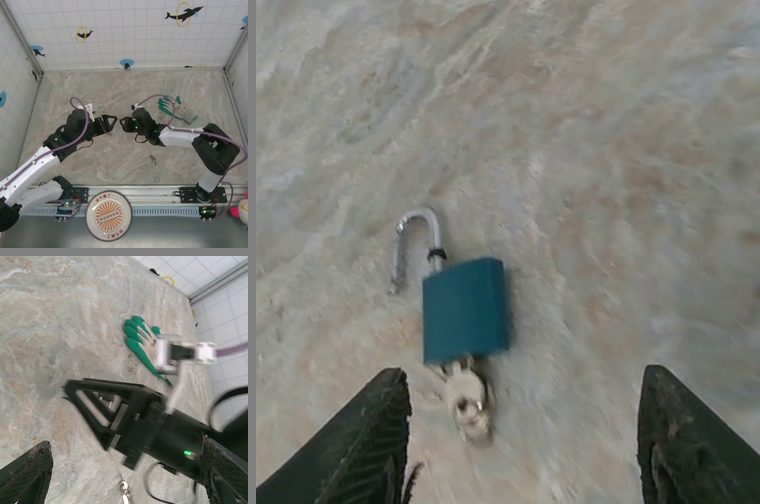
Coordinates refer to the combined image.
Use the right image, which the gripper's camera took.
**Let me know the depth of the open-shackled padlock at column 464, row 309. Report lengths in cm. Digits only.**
21.1

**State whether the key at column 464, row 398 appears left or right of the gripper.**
left

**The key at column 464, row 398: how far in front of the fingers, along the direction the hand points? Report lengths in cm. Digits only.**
8.3

